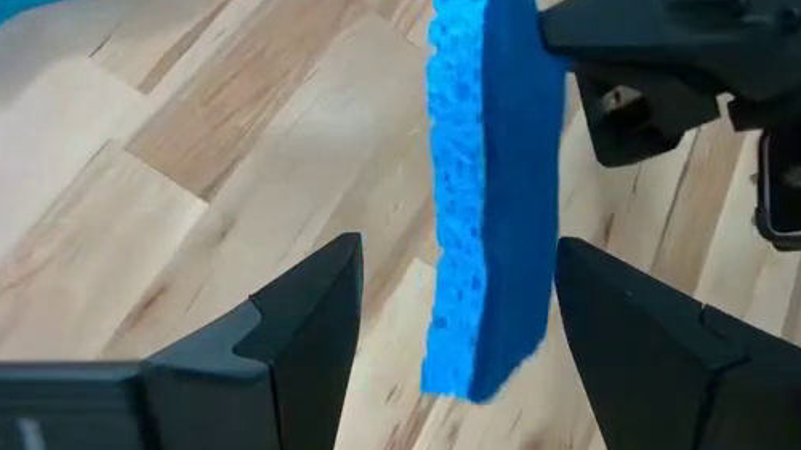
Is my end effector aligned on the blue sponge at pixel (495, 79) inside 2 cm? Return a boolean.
false
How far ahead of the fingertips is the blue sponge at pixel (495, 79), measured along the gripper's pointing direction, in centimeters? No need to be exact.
about 3 cm
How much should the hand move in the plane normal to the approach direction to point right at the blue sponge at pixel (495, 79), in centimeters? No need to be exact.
right by 1 cm; up by 3 cm
